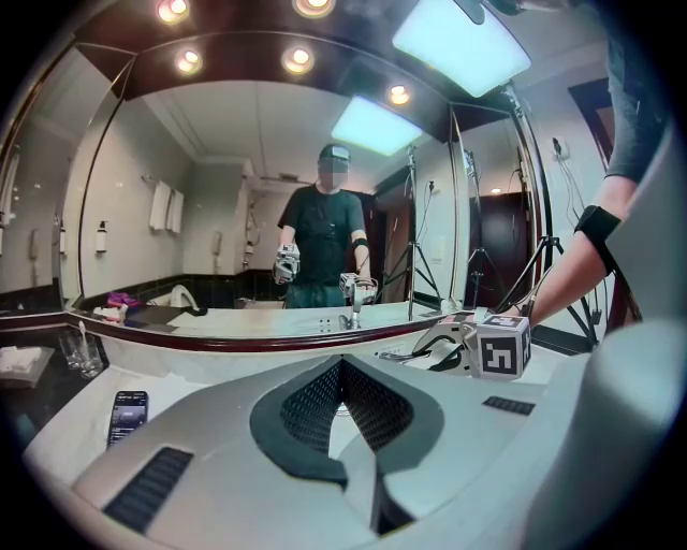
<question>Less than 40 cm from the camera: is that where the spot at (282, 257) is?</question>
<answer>no</answer>
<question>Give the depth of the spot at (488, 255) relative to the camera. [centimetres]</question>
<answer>It's roughly 75.5 cm from the lens.</answer>
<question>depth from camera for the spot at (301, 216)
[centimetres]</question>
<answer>It's 93.8 cm away.</answer>
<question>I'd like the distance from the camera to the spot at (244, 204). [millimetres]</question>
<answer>I'd say 1727 mm.</answer>
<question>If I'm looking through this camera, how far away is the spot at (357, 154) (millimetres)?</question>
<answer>Its depth is about 1575 mm.</answer>
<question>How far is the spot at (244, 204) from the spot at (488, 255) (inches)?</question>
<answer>I'd say 94.3 in.</answer>
